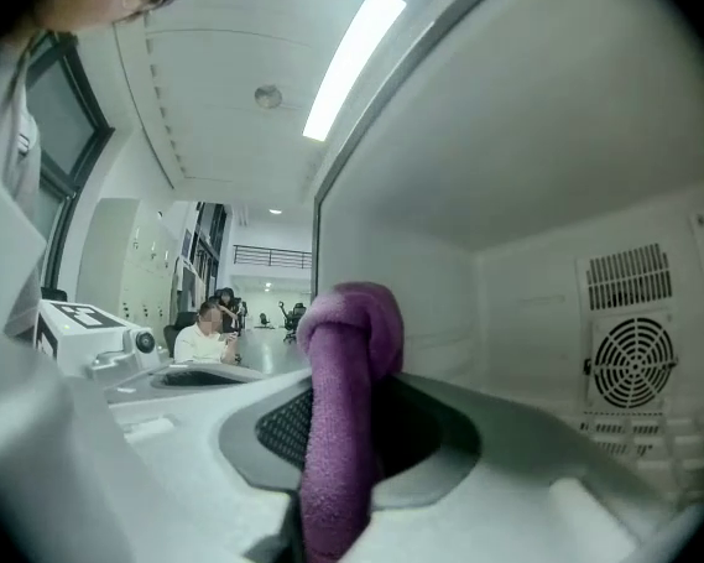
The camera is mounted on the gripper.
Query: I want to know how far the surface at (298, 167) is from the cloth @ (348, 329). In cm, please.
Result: 250.2
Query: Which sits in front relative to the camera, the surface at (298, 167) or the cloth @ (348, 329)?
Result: cloth @ (348, 329)
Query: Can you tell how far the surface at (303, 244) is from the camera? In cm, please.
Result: 445.0
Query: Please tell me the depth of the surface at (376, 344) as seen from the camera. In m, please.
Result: 0.081
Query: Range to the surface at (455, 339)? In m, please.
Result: 0.185
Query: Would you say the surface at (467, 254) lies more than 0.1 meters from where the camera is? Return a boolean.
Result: true
